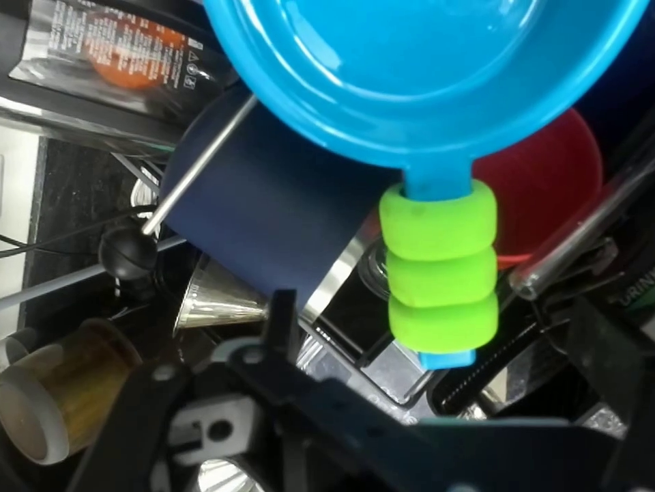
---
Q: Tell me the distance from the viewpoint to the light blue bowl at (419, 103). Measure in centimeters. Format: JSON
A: {"result_cm": 15.7}
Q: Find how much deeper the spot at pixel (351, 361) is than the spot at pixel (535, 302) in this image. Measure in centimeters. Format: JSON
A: {"result_cm": 8.9}
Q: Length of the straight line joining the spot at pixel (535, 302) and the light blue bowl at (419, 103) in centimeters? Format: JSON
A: {"result_cm": 9.6}
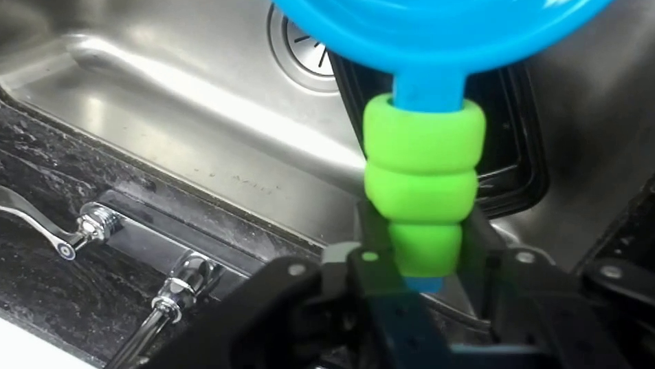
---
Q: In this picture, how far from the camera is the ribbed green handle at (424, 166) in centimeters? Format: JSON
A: {"result_cm": 14.8}
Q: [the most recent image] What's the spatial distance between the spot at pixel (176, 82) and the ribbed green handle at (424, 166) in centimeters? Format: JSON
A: {"result_cm": 45.6}
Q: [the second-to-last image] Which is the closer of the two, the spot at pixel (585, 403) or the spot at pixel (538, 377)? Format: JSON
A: {"result": "spot at pixel (585, 403)"}
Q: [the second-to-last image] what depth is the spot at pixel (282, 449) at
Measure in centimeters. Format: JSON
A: {"result_cm": 9.8}
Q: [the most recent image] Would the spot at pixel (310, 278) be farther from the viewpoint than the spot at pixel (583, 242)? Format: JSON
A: {"result": false}
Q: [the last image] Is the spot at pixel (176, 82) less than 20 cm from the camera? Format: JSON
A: {"result": false}
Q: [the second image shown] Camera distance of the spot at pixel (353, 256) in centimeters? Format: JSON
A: {"result_cm": 12.8}
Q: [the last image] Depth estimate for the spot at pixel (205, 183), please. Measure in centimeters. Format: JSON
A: {"result_cm": 46.6}
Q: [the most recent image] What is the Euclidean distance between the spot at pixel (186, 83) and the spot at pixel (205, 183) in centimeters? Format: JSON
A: {"result_cm": 14.1}
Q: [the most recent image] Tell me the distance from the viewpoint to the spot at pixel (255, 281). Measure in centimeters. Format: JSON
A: {"result_cm": 11.5}
